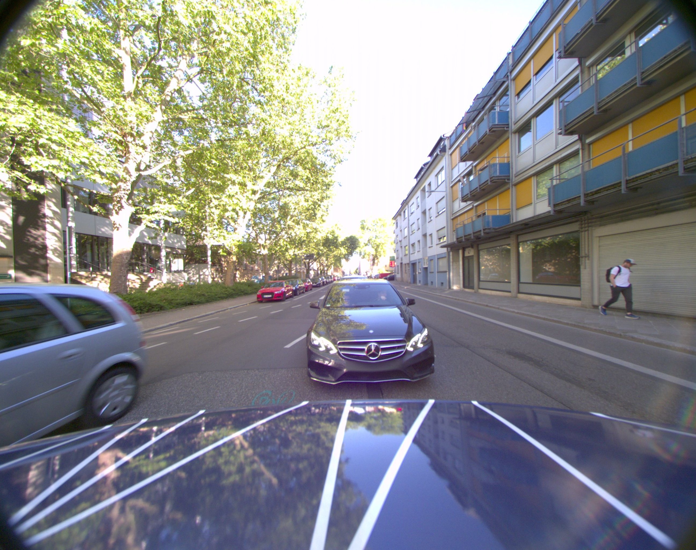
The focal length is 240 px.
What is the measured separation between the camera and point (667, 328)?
639 cm

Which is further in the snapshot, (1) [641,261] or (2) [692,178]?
(1) [641,261]

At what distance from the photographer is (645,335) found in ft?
19.4

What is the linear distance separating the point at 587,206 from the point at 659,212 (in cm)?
158

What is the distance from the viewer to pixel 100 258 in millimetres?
21204

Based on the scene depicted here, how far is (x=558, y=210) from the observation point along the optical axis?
8583 mm

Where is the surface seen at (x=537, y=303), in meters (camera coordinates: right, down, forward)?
(8.87, 1.20, 11.51)

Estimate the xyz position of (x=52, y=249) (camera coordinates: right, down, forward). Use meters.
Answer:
(-16.61, -1.58, 13.69)

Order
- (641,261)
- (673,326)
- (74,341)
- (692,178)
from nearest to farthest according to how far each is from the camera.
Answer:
(74,341) → (692,178) → (673,326) → (641,261)

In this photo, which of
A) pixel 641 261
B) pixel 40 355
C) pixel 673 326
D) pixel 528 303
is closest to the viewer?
pixel 40 355

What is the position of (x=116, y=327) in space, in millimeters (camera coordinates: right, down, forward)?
(-2777, 591, 2916)

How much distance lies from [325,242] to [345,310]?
32665 millimetres

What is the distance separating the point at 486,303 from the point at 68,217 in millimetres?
25453

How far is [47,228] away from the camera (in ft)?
44.3

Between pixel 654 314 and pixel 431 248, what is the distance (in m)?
19.8

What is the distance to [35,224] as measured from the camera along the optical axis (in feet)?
42.7

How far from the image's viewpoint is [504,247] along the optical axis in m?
14.0

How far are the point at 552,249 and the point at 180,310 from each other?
76.0ft

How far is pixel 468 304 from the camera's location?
1330cm

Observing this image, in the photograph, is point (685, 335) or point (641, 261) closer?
point (685, 335)

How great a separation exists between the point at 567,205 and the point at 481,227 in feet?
17.3

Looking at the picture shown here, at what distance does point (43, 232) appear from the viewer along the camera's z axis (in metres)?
13.4

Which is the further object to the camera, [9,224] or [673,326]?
[9,224]
